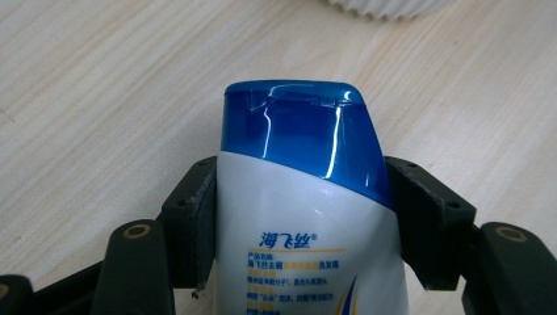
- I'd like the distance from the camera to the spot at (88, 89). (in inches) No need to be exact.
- 5 inches.
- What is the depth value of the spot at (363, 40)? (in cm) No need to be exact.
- 14 centimetres.
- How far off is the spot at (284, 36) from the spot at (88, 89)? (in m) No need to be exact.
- 0.09 metres.
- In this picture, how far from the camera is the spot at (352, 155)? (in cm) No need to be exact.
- 8 centimetres.
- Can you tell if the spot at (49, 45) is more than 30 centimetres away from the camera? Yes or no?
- No.
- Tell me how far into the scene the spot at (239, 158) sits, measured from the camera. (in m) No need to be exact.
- 0.08 metres.
